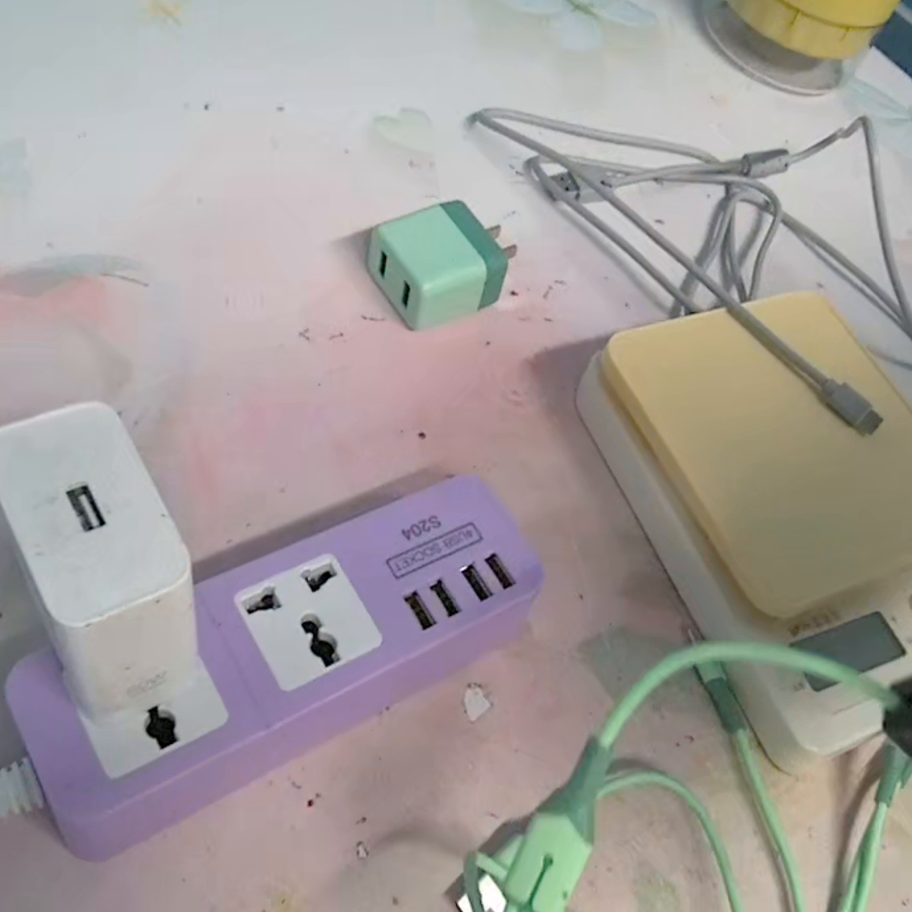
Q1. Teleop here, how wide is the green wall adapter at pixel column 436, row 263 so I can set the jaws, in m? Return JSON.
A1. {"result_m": 0.053}

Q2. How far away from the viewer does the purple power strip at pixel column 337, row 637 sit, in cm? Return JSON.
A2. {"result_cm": 26.3}

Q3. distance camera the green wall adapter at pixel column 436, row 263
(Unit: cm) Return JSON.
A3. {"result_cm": 36.2}

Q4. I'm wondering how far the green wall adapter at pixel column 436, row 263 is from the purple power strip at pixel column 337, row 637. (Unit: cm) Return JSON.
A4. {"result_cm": 16.7}

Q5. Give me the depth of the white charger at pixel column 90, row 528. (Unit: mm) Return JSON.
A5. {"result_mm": 205}

